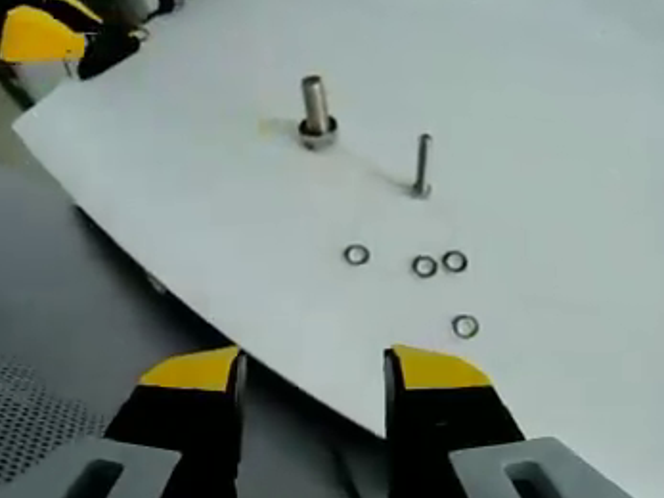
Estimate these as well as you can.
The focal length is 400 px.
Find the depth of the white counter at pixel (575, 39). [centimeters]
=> 44
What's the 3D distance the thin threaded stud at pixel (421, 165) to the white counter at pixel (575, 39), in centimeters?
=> 38
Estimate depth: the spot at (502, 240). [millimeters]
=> 294
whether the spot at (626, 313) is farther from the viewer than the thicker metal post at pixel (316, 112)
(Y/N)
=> N.
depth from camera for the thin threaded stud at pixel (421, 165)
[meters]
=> 0.30
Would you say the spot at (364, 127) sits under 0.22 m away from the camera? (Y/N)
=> N.
